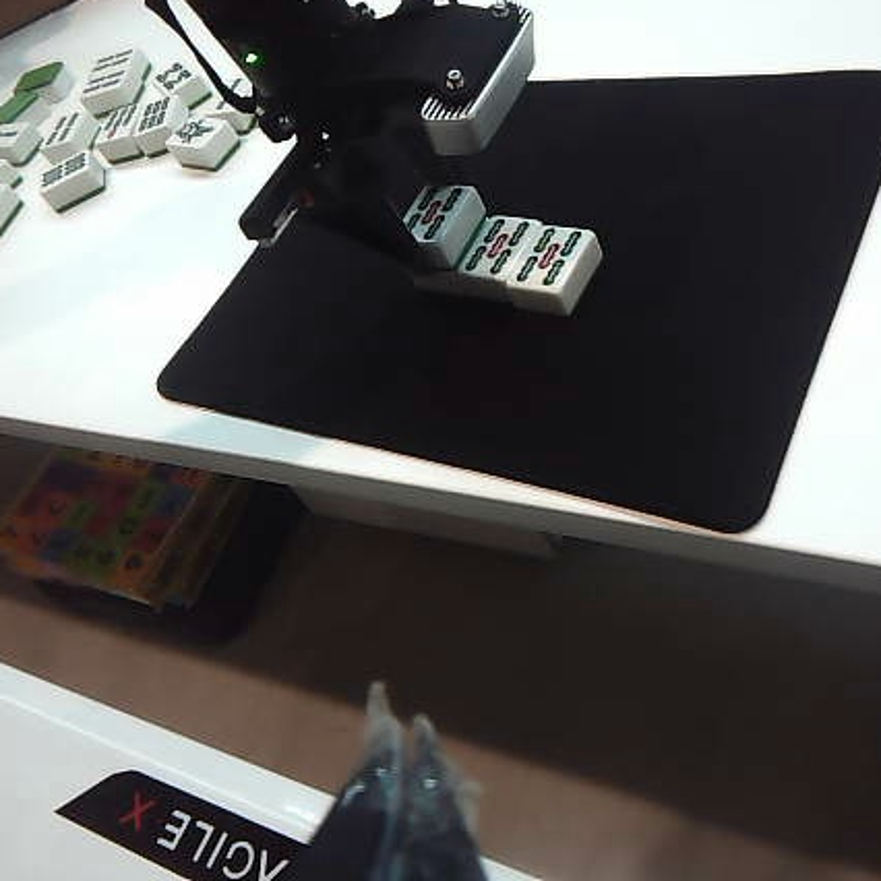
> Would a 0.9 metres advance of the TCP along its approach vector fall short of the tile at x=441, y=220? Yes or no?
no
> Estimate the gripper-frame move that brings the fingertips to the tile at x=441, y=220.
left: 0.025 metres, then down: 0.102 metres, then forward: 0.397 metres
